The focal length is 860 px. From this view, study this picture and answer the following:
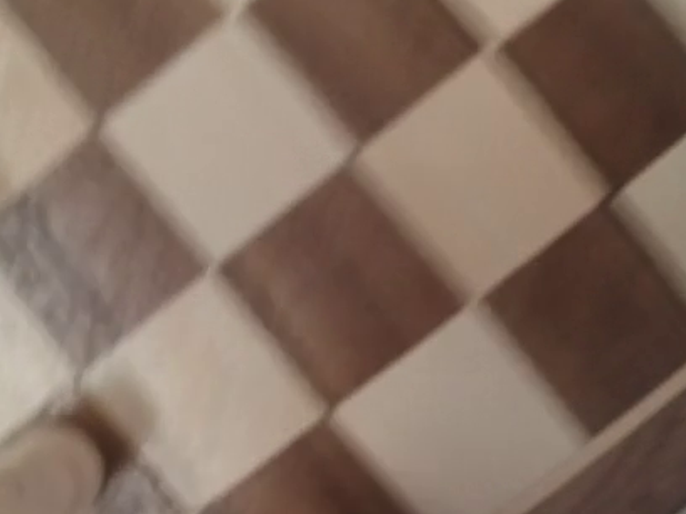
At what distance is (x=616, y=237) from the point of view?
13.7cm

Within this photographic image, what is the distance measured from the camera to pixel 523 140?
0.136 meters

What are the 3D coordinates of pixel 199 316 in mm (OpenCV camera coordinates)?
(-23, 10, 139)

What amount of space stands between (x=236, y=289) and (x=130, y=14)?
0.160ft

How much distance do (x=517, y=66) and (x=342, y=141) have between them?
3.1 centimetres

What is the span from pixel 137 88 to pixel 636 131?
82 mm

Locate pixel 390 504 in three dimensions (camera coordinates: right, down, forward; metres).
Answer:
(0.008, 0.041, 0.140)

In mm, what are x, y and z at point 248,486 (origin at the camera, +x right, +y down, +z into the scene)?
(-16, 38, 140)

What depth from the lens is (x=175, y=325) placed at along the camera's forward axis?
13.9 centimetres

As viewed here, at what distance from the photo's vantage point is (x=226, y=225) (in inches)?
5.42

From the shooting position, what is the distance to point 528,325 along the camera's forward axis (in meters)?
0.138

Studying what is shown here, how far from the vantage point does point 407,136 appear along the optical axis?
5.36 inches

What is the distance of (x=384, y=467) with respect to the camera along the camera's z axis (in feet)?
0.458

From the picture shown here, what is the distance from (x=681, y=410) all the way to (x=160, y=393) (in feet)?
0.285

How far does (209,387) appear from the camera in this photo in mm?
139

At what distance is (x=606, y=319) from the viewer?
13.7 centimetres

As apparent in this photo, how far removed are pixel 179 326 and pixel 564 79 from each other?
0.244ft

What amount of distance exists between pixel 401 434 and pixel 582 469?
1.23 inches
